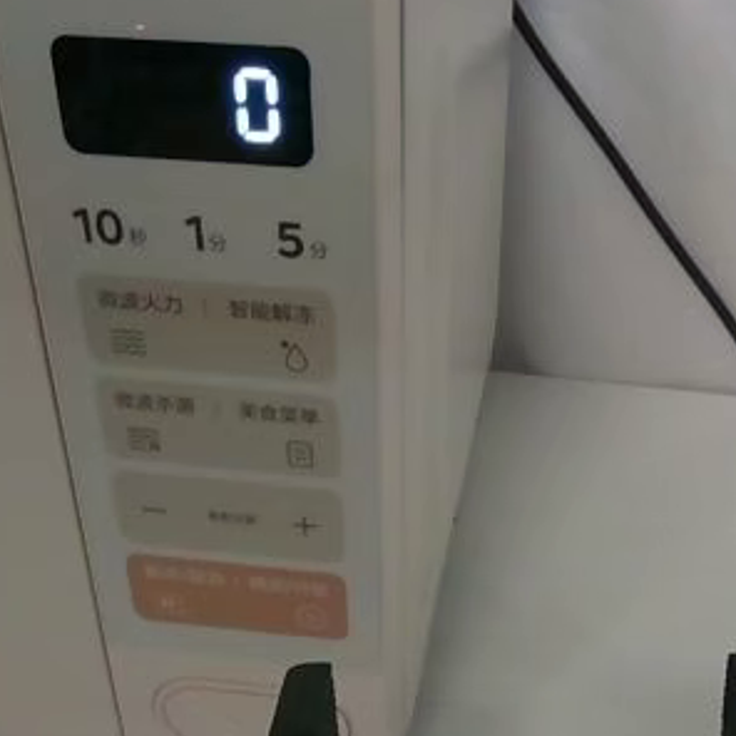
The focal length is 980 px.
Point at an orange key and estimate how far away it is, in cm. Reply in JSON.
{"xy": [237, 598], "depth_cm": 25.6}
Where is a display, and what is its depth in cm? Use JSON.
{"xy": [180, 98], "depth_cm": 19.4}
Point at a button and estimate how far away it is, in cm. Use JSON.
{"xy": [242, 714], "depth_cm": 27.8}
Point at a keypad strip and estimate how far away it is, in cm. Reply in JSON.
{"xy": [202, 344], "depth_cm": 22.1}
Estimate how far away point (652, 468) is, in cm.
47.4
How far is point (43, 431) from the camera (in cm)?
23.8
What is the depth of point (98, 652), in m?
0.27
